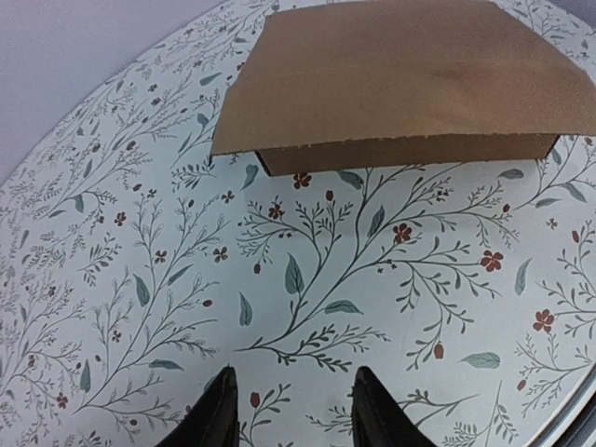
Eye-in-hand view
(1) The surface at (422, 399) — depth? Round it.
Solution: approximately 0.18 m
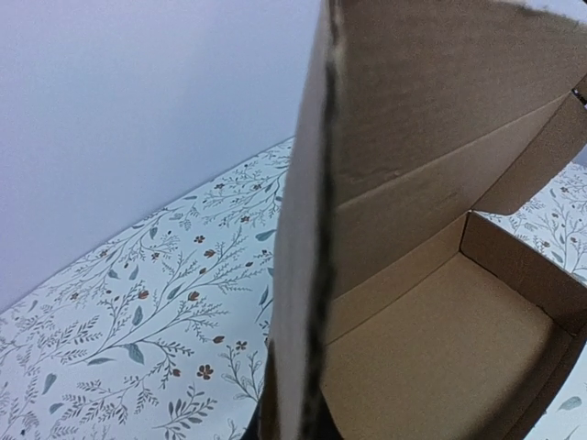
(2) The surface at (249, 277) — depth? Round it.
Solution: approximately 0.37 m
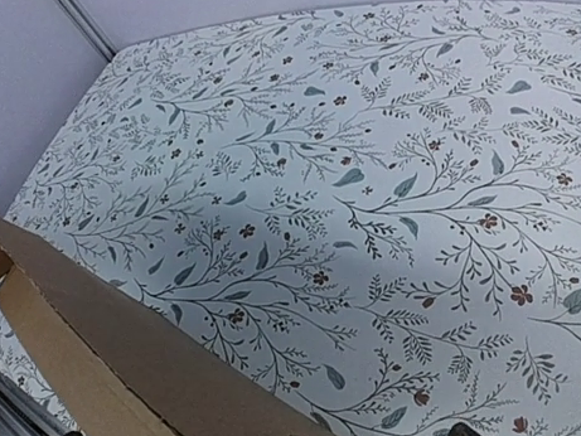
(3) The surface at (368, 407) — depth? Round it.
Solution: approximately 0.31 m
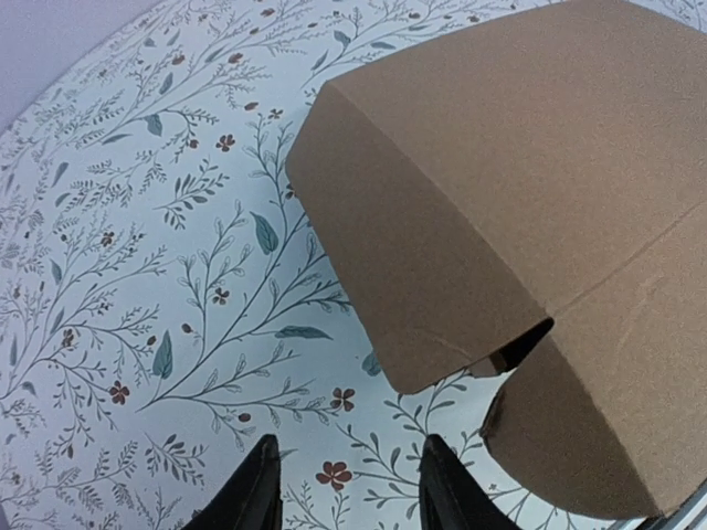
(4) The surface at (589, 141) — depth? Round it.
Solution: approximately 0.12 m
